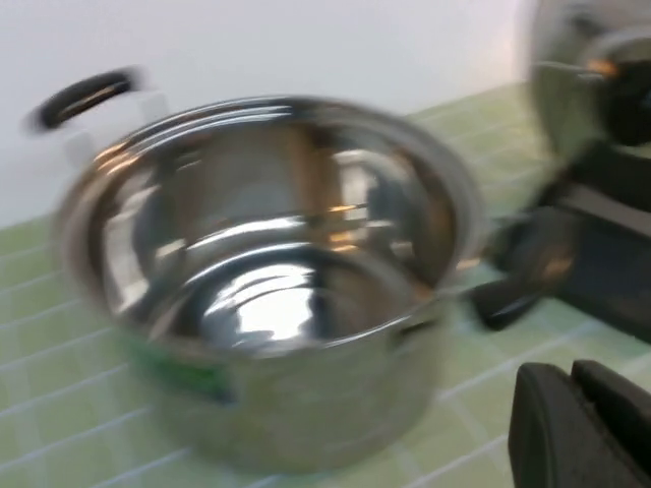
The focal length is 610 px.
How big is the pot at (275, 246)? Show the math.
Real span ~ 23.3 cm
Opposite edges: (62, 204), (436, 332)
Apparent span = sqrt((436 - 62)**2 + (332 - 204)**2) = 395 px
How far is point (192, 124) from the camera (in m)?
0.417
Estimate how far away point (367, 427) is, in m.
0.347
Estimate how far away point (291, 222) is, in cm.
47.7
